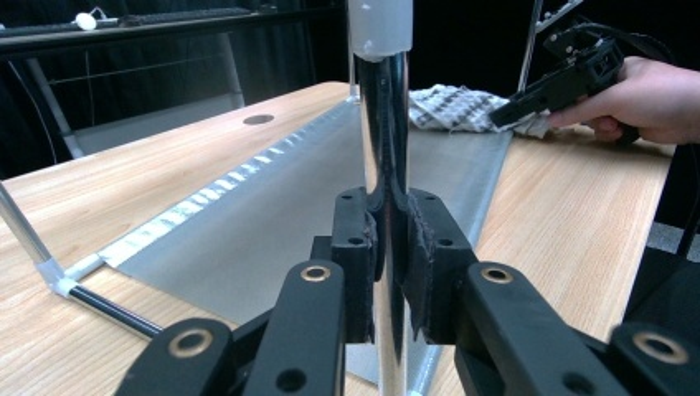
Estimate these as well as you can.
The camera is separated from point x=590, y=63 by 350 mm.
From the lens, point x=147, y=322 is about 228 mm away.
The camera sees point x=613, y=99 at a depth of 356 mm.
